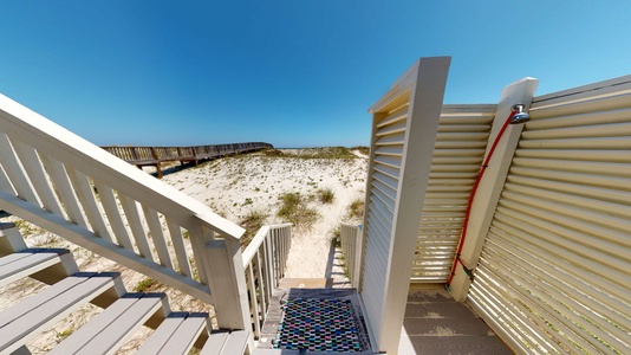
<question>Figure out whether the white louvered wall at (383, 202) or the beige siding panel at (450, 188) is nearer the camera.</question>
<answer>white louvered wall</answer>
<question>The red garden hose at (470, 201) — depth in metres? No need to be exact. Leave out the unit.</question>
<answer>2.2</answer>
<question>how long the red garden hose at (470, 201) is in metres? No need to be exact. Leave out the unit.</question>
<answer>1.9</answer>
